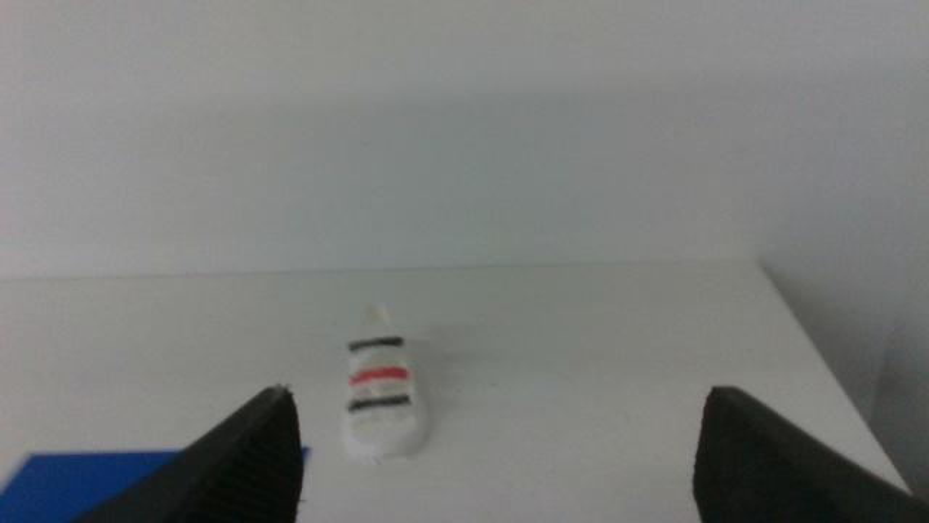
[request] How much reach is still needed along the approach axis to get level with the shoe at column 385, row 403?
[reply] approx. 11.4 in
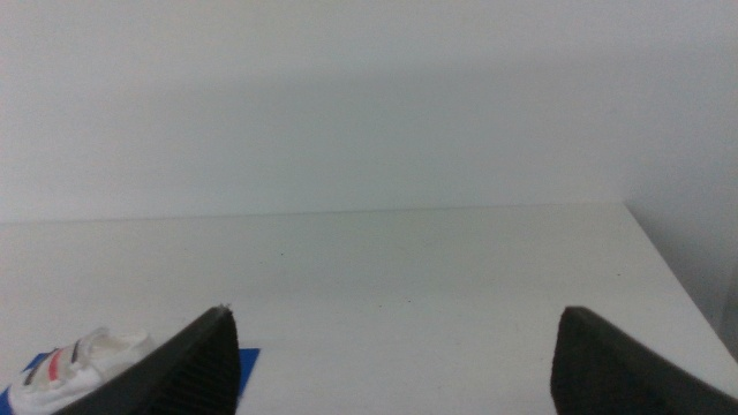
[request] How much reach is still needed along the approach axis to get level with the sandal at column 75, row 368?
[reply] approx. 8.1 in
